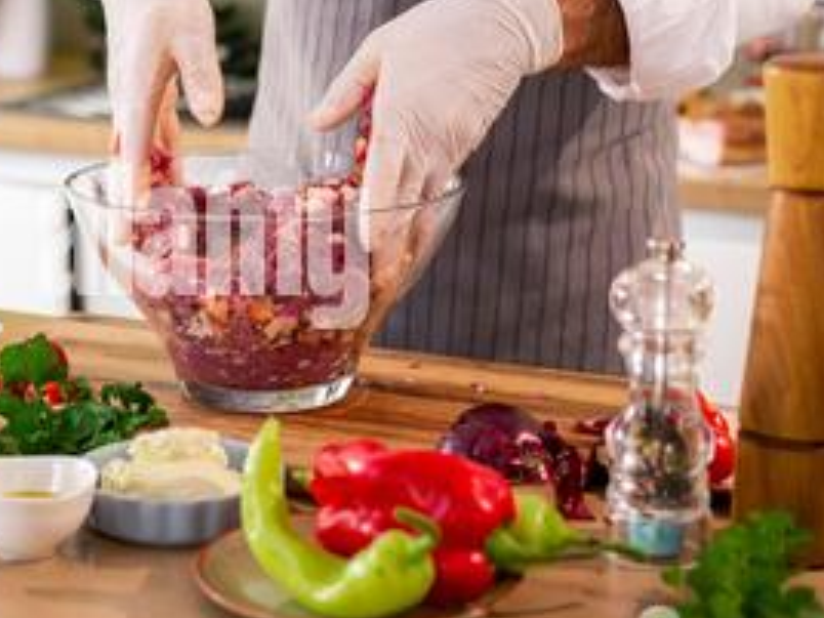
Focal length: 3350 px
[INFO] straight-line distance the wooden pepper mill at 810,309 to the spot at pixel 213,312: 1.4 feet
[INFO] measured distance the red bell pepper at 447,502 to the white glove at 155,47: 1.8 feet
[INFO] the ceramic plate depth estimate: 6.1 feet
